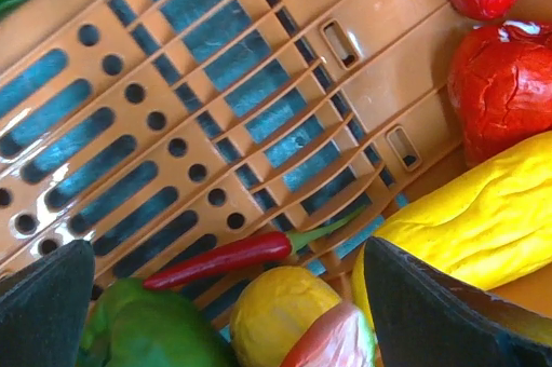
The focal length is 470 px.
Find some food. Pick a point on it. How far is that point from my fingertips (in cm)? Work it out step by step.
Where the fingertips would meet: pixel (227, 248), depth ~ 14.9 cm
Food: pixel (526, 75), depth ~ 19.7 cm
Forward = object depth - fingertip depth = 19.7 - 14.9 = 4.8 cm
Right of the fingertips ~ 12.7 cm
Down from the fingertips ~ -6.8 cm
Distance = sqrt(forward**2 + right**2 + down**2) = sqrt(4.8**2 + 12.7**2 + (-6.8)**2) = 15.2 cm
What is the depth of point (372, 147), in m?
0.24
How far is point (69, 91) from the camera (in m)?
0.21
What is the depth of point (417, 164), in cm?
24.7
